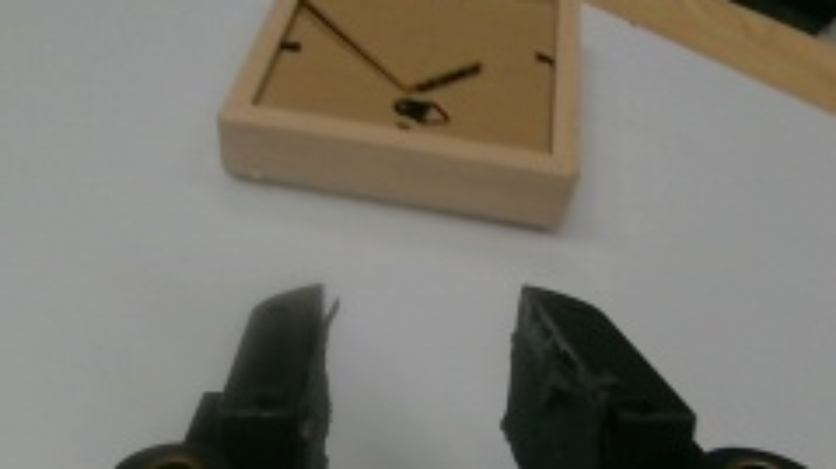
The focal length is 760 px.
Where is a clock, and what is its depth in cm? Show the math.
Pixel: (400, 103)
Edge pixels: (248, 56), (576, 111)
Span in pixels = √((576 - 248)² + (111 - 56)²) = 333 px
Physical span ≈ 11.8 cm
Depth = focal length · physical span / span in pixels = 760 · 11.8 / 333 = 26.9 cm
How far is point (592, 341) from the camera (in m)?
0.089
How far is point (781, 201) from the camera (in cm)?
28.7
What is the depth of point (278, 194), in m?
0.276
